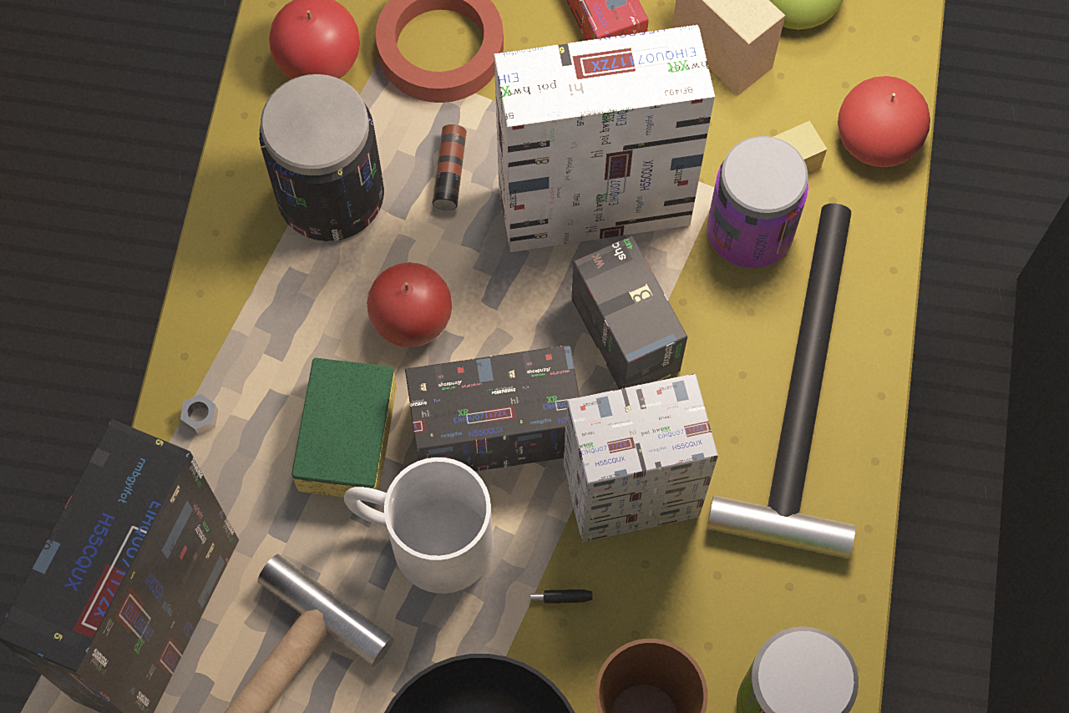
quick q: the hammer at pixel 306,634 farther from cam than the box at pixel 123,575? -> Yes
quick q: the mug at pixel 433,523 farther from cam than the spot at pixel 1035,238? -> No
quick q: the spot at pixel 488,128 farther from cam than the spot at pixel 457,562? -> Yes
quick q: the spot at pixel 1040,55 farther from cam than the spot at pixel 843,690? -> Yes
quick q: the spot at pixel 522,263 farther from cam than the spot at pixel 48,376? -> No
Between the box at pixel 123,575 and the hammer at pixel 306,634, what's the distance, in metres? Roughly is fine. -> About 0.2 m, straight-line.
